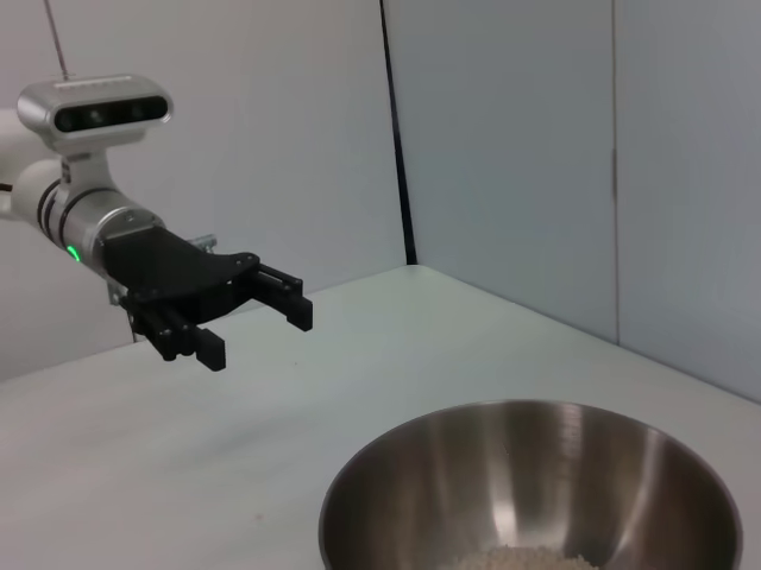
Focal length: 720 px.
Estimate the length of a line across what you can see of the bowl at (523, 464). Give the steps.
Actual size ≈ 21.6 cm
Edges: (331, 485), (724, 485)
Size in pixels = 724 - 331 = 393 px
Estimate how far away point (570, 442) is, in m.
0.475
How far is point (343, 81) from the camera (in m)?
0.949
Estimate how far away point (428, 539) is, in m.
0.470
